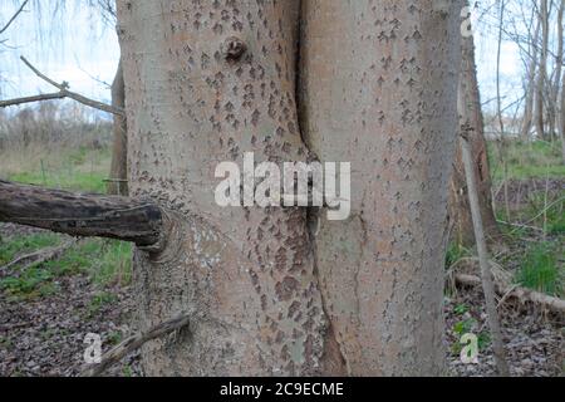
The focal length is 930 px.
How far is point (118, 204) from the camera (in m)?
1.482
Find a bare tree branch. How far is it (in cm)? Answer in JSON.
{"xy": [65, 94], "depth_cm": 188.5}
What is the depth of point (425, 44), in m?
1.481
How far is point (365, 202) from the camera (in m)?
1.502
